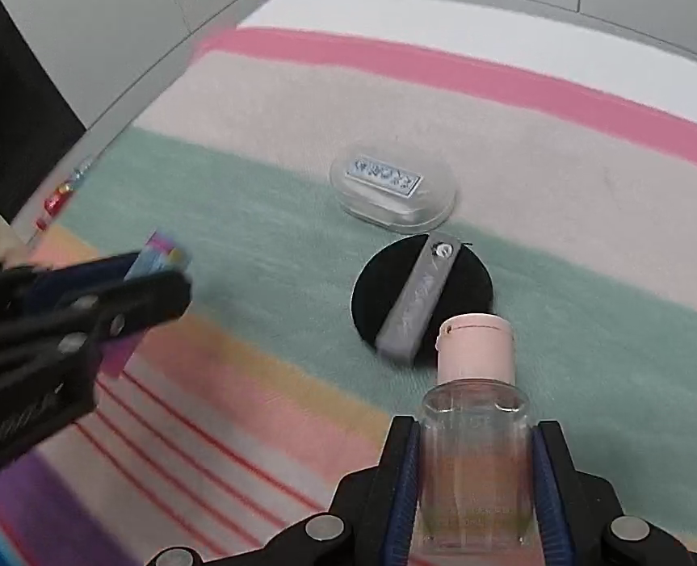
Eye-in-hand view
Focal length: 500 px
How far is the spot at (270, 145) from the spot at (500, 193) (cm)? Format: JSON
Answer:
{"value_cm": 12.7}
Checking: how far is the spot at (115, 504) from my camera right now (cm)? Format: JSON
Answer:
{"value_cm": 18.7}
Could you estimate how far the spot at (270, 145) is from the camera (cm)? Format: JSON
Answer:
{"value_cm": 26.3}
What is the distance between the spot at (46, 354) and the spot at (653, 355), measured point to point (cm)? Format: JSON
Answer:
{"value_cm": 19.5}
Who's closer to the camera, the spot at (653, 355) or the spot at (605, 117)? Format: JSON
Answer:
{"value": "spot at (653, 355)"}
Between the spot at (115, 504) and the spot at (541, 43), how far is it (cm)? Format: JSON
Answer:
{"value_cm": 32.8}
